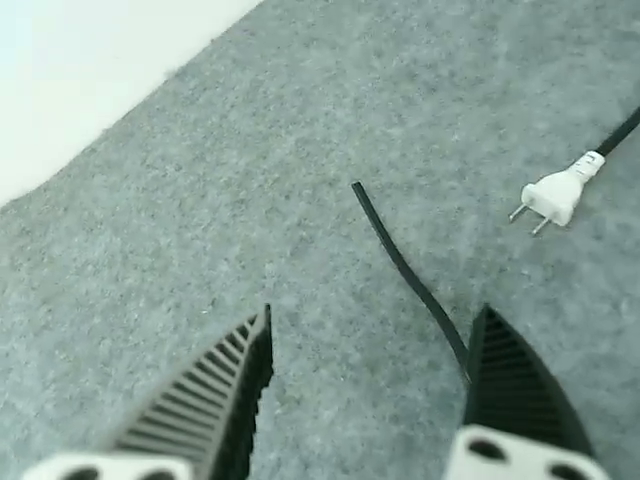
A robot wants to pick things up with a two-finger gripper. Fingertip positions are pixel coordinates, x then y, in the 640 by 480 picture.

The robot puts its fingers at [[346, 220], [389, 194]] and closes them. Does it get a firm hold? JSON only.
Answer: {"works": true}

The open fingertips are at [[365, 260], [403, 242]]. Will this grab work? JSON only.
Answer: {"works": false, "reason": "slips"}

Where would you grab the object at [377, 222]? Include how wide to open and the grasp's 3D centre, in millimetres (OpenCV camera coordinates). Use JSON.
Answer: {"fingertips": [[348, 216], [390, 199]], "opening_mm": 25, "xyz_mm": [28, -18, 254]}

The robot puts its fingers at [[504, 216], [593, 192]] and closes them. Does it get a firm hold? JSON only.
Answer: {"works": false, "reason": "slips"}

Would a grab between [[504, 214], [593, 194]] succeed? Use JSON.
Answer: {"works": false, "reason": "slips"}

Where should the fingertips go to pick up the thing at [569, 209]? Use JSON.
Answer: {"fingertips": [[535, 163], [604, 225]]}

